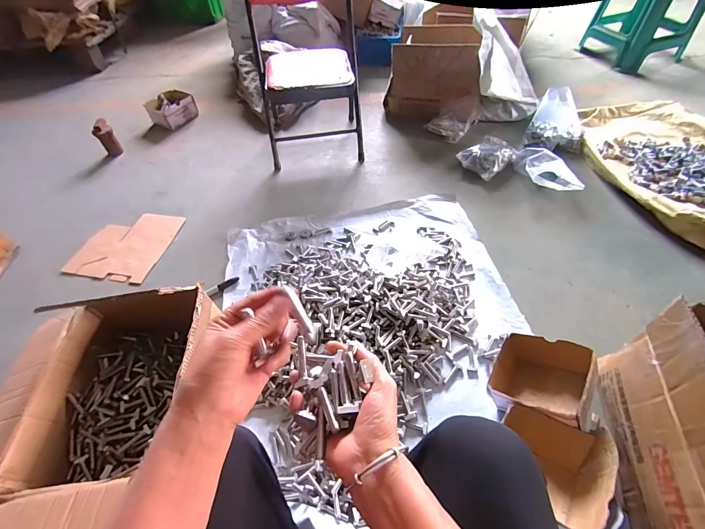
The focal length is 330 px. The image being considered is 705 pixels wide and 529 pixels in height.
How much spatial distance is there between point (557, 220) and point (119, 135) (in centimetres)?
170.7

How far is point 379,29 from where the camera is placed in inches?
66.63

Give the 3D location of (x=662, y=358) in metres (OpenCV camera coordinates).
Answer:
(0.485, 0.147, 0.523)

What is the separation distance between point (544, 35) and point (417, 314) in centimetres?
204.9

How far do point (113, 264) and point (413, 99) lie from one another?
117.3 cm

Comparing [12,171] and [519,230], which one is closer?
[519,230]

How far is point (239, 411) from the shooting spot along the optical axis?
27.4cm

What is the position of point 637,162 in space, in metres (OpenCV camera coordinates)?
(0.922, -0.330, 1.083)

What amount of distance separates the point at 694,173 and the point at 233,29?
1.953 m

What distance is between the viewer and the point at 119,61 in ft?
6.582

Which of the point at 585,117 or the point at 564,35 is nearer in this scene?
the point at 585,117

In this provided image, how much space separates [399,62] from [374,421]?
1.330 meters

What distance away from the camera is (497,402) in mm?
635

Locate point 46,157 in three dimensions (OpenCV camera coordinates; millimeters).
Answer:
(-1204, -422, 1318)

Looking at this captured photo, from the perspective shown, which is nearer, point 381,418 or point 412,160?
point 381,418

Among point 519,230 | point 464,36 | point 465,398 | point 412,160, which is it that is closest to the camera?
point 465,398

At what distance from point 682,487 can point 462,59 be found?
1225mm

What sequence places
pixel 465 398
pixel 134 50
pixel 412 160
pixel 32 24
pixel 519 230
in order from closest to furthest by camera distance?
1. pixel 465 398
2. pixel 519 230
3. pixel 412 160
4. pixel 32 24
5. pixel 134 50

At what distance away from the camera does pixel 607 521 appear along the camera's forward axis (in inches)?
17.10

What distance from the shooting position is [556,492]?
0.552m

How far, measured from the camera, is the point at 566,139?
114.9cm

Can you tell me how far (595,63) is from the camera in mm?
1544

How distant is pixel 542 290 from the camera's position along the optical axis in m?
0.829
